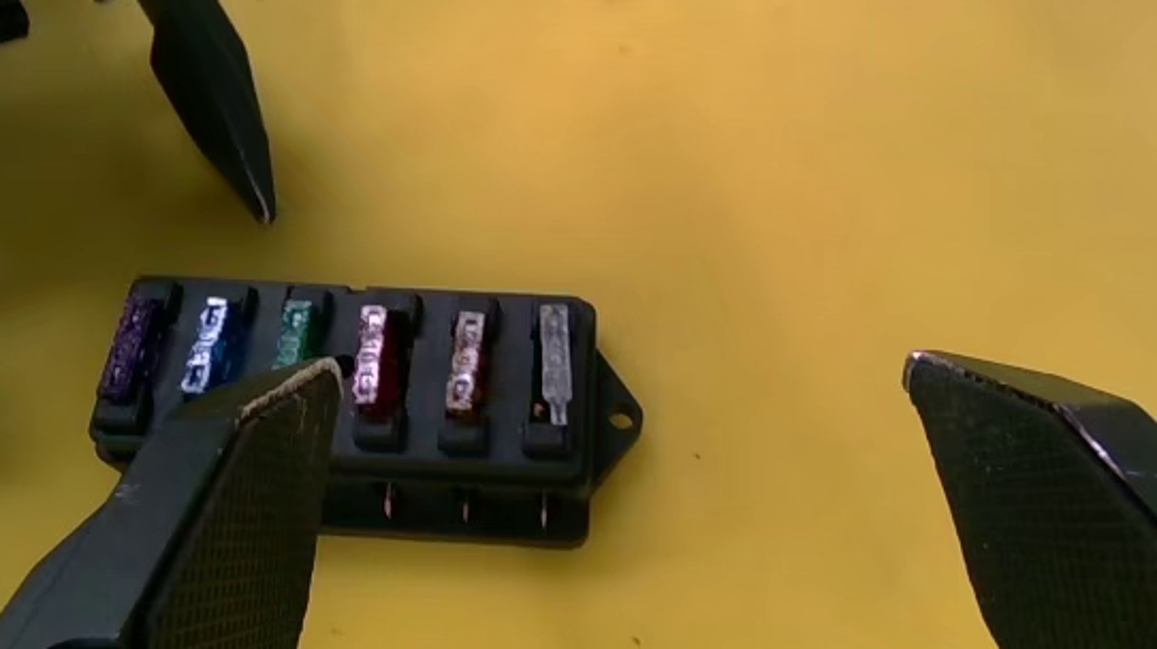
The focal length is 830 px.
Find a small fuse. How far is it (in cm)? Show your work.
Position in the image: (558, 378)
Opposite edges: (553, 303), (557, 425)
Apparent size = √((557 − 553)² + (425 − 303)²) = 122 px
Real size ≈ 2.4 cm
Distance = focal length × real size / apparent size = 830 × 2.4 / 122 = 16.3 cm
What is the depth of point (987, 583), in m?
0.087
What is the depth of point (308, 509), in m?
0.090
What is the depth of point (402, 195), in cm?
20.7
